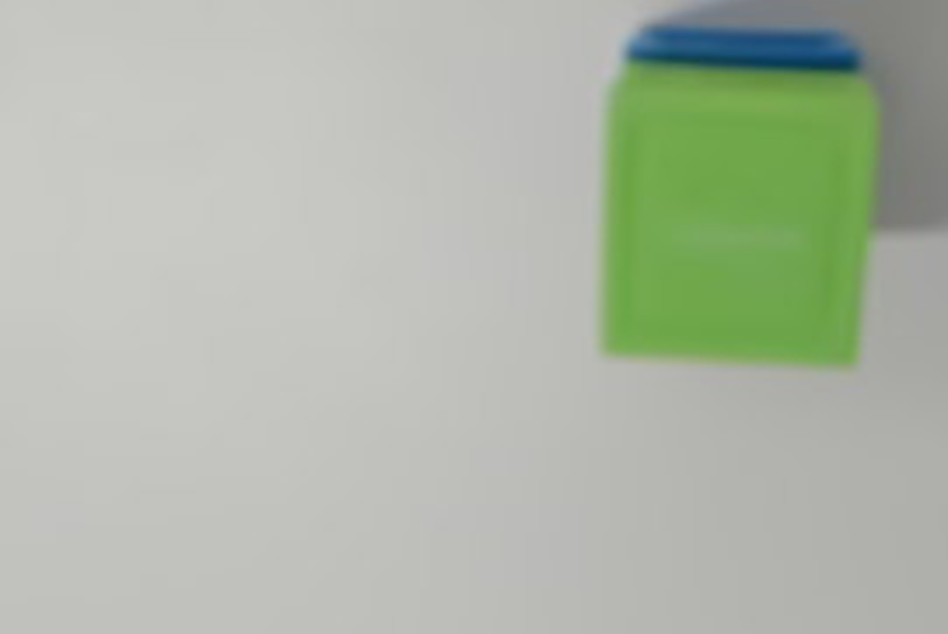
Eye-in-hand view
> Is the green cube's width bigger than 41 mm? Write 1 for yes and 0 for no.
1
